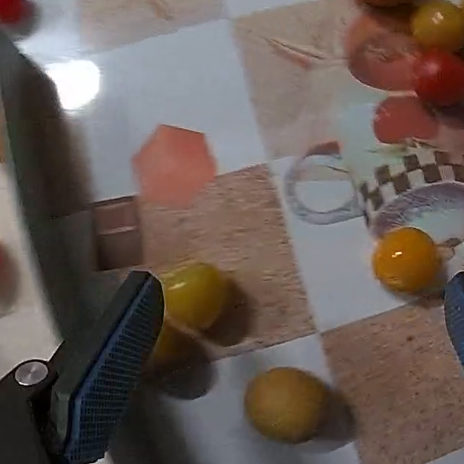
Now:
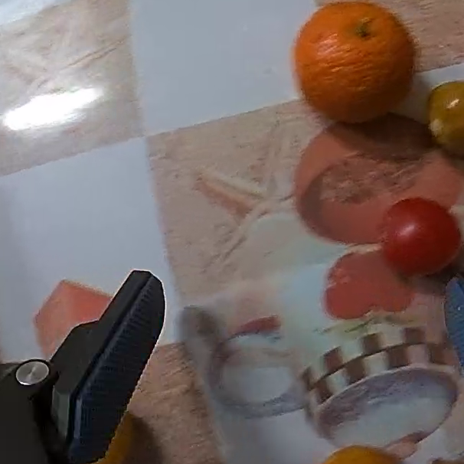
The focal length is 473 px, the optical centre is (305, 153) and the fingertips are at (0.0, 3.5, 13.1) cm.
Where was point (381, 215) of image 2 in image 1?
[411, 70]
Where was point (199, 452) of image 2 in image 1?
[279, 259]
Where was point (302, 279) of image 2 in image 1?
[355, 113]
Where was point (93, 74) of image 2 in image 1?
out of view
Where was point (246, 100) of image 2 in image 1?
out of view
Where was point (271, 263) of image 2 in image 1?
[331, 103]
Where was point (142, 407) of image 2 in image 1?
[230, 221]
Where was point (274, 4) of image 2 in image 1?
out of view
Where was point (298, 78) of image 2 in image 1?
out of view
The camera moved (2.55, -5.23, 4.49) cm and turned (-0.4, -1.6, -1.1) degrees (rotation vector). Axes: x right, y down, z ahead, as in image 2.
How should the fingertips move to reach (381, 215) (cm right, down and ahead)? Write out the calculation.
In image 1: (411, 70)
Lens distortion: small
Without the rotation = (411, 70) rotated by (0.4, 1.6, 1.1) degrees = (427, 68)
Parallax in y = 68 - 215 = -147 px
Pixels from centre = 68 - 153 = -85 px
Depth = (focal length * move down - pixels from centre * move ahead) / parallax = (473 * (-5.23) - (-85) * 4.49) / (-147) = (-2473.79 - (-381.65)) / (-147) = -2092.14 / (-147) = 14.2 cm
Right of the camera = (x - centre x) * depth / focal length = (381 - 305) * 14.2 / 473 = 2.3 cm
Down from the camera = (y - centre y) * depth / focal length = (215 - 153) * 14.2 / 473 = 1.9 cm
Offset = (right, down, depth) - fingertips = (2.3, 1.9, 14.2) - (0.0, 3.5, 13.1) = (2.3, -1.6, 1.1) cm
If I closed now, would that point be between the fingertips? maybe
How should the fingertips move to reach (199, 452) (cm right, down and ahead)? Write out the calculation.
In image 1: (279, 259)
Lens distortion: too large to triangulate
Estimated depth: about 11.6 cm
Right of the camera: about -3.1 cm
Down from the camera: about 8.7 cm
Offset = (right, down, depth) - fingertips = (-3.1, 8.7, 11.6) - (0.0, 3.5, 13.1) = (-3.1, 5.2, -1.5) cm
If I closed now, would that point be between the fingertips? no
